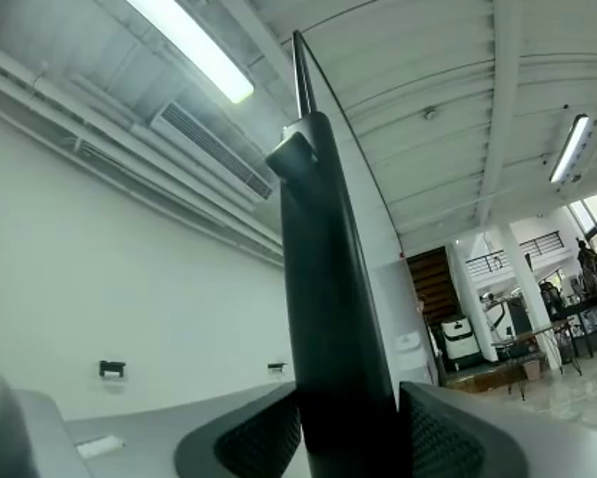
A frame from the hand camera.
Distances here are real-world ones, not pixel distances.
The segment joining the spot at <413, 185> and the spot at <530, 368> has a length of 2.95 m.
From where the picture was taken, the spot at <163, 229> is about 1.93 m away.
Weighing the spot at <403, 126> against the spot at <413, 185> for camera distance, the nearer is the spot at <403, 126>.
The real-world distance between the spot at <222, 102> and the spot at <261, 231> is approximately 1.30 m.
